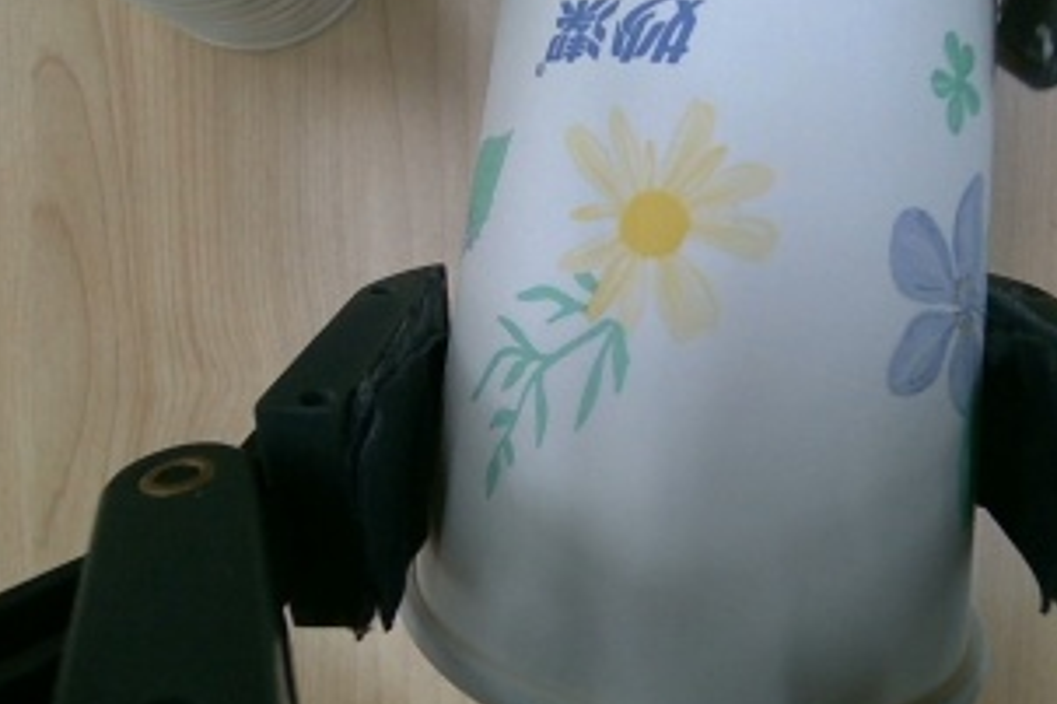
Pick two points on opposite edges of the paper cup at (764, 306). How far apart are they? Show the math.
Actual size ≈ 5.2 cm
Endpoints: (458, 301), (980, 310)
Size in pixels = √((980 - 458)² + (310 - 301)²) = 522 px
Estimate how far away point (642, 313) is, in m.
0.070
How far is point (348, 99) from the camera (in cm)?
21.3
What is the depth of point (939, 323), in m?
0.072
